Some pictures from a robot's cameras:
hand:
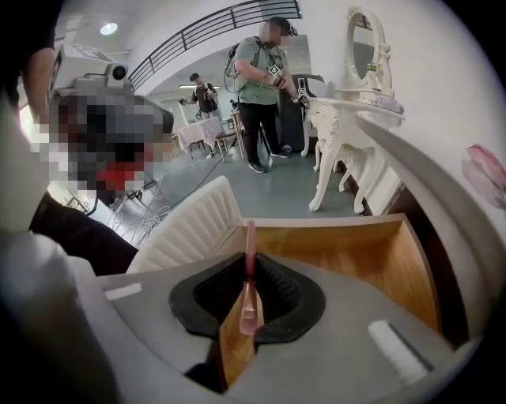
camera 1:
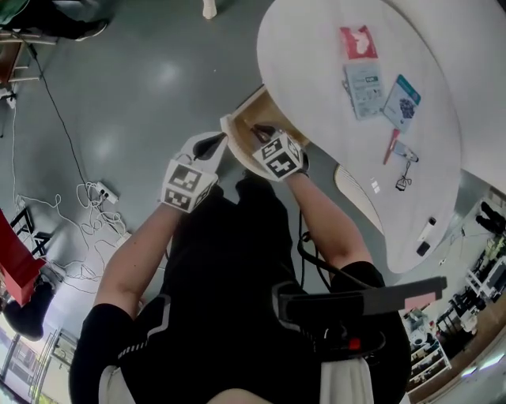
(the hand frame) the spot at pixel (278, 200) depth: 107cm
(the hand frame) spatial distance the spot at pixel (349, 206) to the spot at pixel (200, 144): 329cm
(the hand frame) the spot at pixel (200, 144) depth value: 282cm
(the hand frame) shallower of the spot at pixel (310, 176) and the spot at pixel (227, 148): the spot at pixel (310, 176)
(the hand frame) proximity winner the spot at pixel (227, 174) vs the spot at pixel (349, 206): the spot at pixel (349, 206)
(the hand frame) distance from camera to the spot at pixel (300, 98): 91cm
